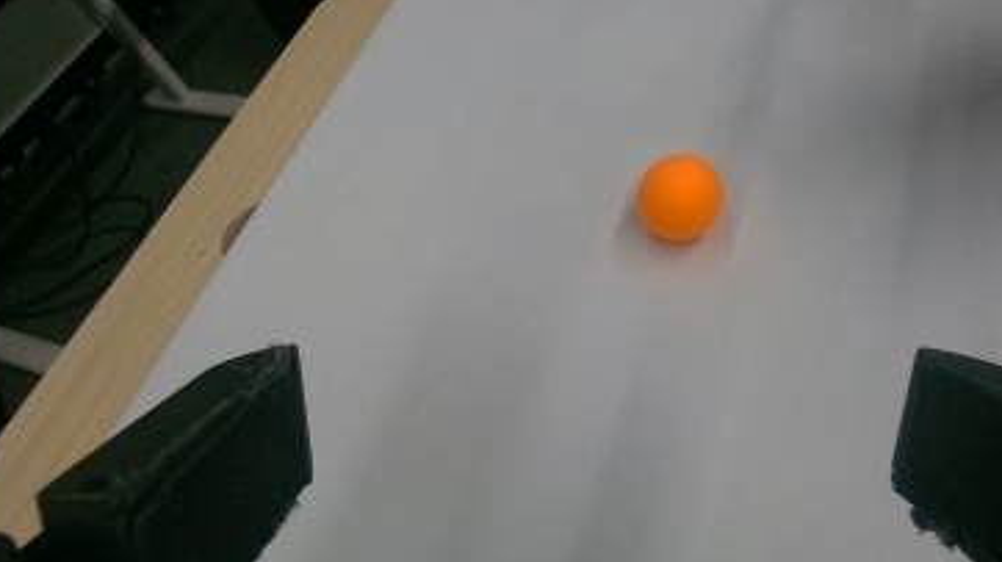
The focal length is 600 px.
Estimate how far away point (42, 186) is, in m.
1.560
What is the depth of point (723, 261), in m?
0.288
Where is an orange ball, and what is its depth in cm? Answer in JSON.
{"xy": [679, 192], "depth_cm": 26.8}
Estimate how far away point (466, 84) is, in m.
0.385
